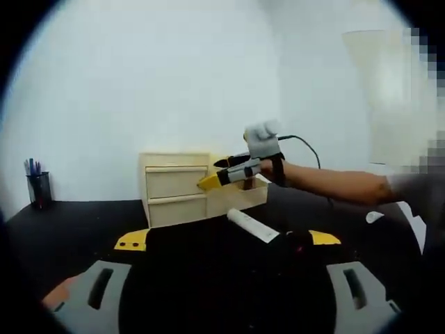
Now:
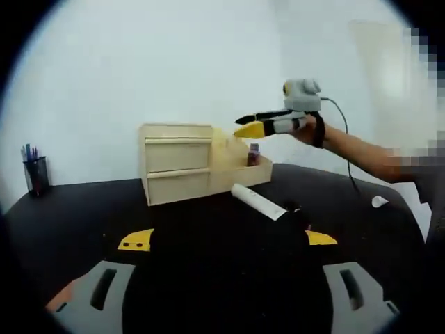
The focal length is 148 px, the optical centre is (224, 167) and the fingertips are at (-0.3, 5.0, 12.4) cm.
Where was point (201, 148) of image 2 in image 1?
[198, 175]
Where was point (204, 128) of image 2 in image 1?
[201, 157]
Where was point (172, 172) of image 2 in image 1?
[171, 198]
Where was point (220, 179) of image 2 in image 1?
[215, 204]
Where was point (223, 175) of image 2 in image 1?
[219, 200]
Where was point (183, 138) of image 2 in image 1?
[181, 167]
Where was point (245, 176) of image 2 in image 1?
[240, 200]
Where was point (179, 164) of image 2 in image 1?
[178, 191]
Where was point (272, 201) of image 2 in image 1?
[265, 224]
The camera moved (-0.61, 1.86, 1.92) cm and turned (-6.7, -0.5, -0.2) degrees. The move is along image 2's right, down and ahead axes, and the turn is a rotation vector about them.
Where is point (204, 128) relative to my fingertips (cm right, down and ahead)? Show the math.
In image 1: (201, 157)
Lens distortion: too large to triangulate
Depth ≈ 27.5 cm
Right of the camera ≈ -3.8 cm
Down from the camera ≈ -7.5 cm
Offset = (right, down, depth) - fingertips = (-3.8, -7.5, 27.5) - (-0.3, 5.0, 12.4) = (-3.5, -12.5, 15.1) cm
Between the fingers? no
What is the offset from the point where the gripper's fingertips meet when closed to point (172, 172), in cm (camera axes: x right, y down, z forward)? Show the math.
In image 1: (171, 198)
Lens distortion: small
Corrected for the turn = (171, 198) rotated by (6.7, 0.5, 0.2) degrees = (173, 180)
Parallax in y = 180 - 172 = 8 px, too small to triangulate
Depth ≈ 25.4 cm
Right of the camera ≈ -9.4 cm
Down from the camera ≈ 1.0 cm
Offset = (right, down, depth) - fingertips = (-9.4, 1.0, 25.4) - (-0.3, 5.0, 12.4) = (-9.1, -4.0, 13.0) cm
Between the fingers? no
